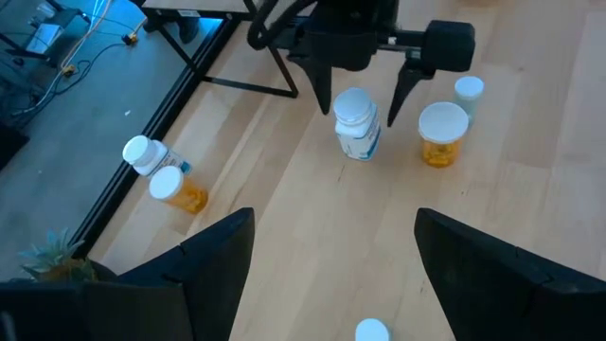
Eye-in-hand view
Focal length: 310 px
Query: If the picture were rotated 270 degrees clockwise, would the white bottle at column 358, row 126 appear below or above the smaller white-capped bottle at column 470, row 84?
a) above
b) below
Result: b)
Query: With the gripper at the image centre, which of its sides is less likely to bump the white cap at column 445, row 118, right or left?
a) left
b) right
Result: a)
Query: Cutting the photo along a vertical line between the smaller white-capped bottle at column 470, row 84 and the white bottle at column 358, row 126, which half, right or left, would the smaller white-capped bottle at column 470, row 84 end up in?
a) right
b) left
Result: a)
